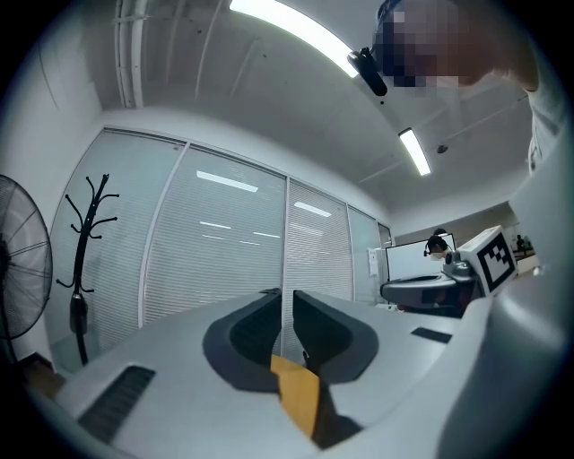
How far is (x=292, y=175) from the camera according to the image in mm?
1535

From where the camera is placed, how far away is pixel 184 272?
770 millimetres

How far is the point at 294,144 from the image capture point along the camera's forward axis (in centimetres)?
173.8

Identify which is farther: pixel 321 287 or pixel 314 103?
pixel 314 103

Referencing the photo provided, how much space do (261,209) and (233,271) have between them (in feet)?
1.932

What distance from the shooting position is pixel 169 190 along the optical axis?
82.9 centimetres

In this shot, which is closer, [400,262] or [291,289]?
[291,289]

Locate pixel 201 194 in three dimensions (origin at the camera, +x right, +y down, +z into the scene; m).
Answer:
(-0.688, -0.271, 0.963)

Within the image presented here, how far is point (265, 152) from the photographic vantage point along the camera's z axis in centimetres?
140.7

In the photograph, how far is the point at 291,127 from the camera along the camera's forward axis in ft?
6.042

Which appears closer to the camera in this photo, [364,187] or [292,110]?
[292,110]

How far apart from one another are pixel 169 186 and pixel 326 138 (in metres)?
2.413

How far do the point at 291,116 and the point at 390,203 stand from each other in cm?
322.1

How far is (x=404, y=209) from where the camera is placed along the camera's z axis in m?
2.800

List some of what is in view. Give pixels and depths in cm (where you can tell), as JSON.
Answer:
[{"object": "monitor", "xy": [408, 264], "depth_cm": 176.3}, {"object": "coat stand", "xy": [80, 255]}]

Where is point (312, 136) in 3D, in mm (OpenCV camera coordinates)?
(447, -1595, 2079)

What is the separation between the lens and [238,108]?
4.519ft

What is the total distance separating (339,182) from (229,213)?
180.6 cm
